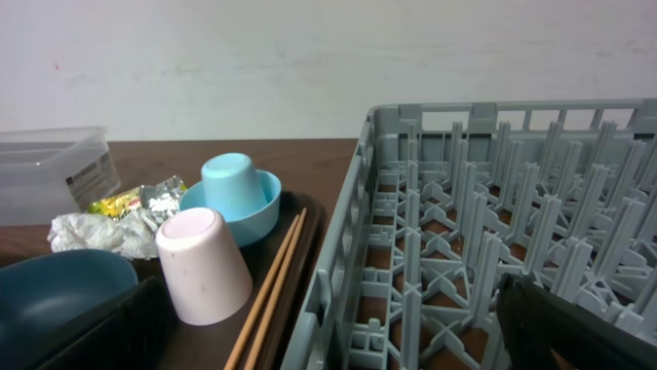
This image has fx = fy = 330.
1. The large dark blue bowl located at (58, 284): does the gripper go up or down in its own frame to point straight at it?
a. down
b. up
a. down
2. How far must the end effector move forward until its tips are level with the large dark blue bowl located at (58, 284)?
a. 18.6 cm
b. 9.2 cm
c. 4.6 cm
a. 18.6 cm
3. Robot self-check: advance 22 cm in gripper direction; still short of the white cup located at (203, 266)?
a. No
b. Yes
a. No
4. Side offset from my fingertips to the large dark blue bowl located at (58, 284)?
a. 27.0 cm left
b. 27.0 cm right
a. 27.0 cm left
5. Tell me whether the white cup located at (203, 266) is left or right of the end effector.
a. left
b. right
a. left
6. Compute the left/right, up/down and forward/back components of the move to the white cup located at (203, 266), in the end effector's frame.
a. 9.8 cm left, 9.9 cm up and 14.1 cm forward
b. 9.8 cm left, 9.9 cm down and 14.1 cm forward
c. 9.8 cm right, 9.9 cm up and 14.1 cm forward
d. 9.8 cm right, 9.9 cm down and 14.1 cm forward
b. 9.8 cm left, 9.9 cm down and 14.1 cm forward
